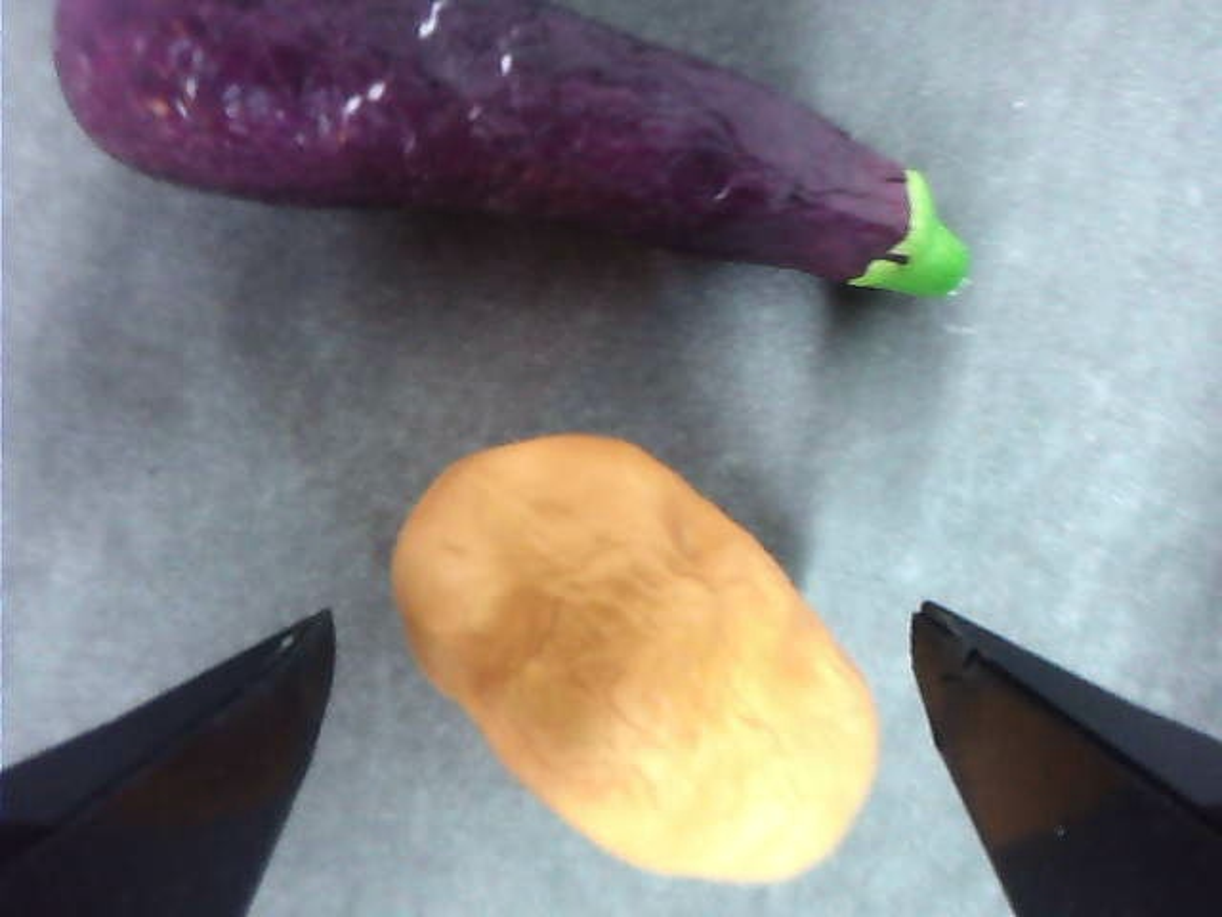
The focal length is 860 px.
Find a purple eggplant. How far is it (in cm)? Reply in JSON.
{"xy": [476, 127], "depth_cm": 13.6}
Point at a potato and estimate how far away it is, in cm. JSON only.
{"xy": [640, 661], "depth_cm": 13.1}
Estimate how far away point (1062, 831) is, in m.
0.097
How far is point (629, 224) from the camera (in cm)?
15.7
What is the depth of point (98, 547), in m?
0.155
